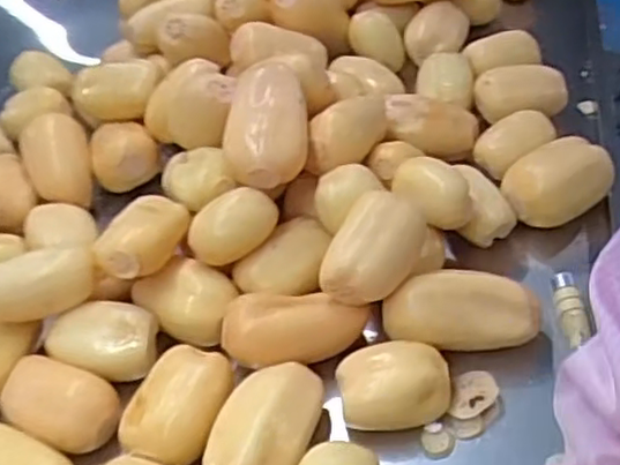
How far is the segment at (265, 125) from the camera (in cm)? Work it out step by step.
Edge pixels: (264, 62), (264, 190)
Physical size ≈ 13.2 cm
Size in pixels = 190 - 62 = 128 px
Focal length ≈ 780 px
Distance = focal length * physical size / size in pixels = 780 * 13.2 / 128 = 80.4 cm
